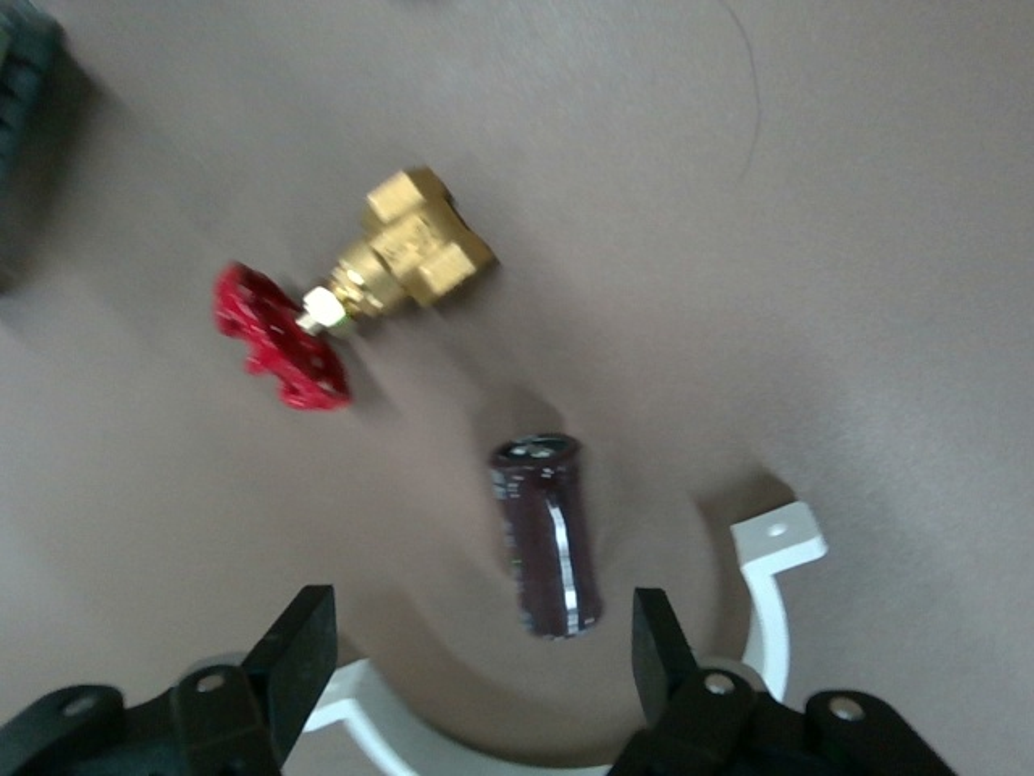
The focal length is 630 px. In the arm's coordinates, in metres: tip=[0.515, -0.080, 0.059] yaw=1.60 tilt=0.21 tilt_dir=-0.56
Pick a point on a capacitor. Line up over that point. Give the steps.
Capacitor: at (546, 537)
Where the gripper would land: (504, 556)
Offset right in the image ≈ 0.014 m
Offset up in the image ≈ 0.009 m
Image right, in the arm's axes = (cos(yaw), sin(yaw)) = (cos(1.60), sin(1.60)) = (-0.029, 1.000)
Image up, in the arm's axes = (-sin(yaw), cos(yaw)) = (-1.000, -0.029)
Move = offset right × image right + offset up × image up = 0.014 × (-0.029, 1.000) + 0.009 × (-1.000, -0.029) = (-0.009, 0.014) m
Goal = tip + move = (0.515, -0.080) + (-0.009, 0.014) = (0.506, -0.066) m
Length of the move = √((-0.009)² + 0.014²) = 0.017 m
Lined up to begin with (within 0.02 m)? 0.017 < 0.02, so yes
